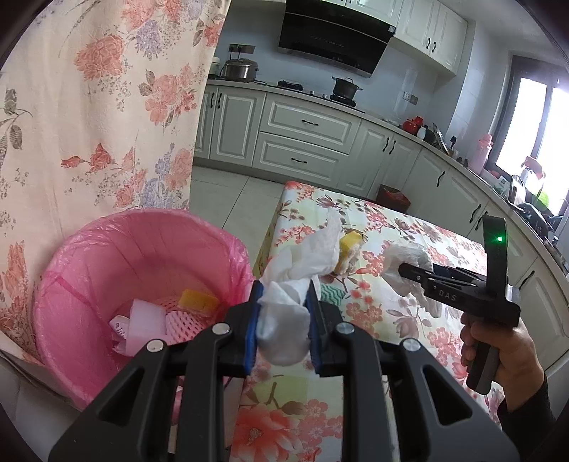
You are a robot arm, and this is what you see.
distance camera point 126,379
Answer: about 0.045 metres
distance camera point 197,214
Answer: about 1.310 metres
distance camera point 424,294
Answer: about 0.200 metres
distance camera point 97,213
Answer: about 0.260 metres
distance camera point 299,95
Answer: about 1.347 metres
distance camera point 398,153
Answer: about 1.532 metres
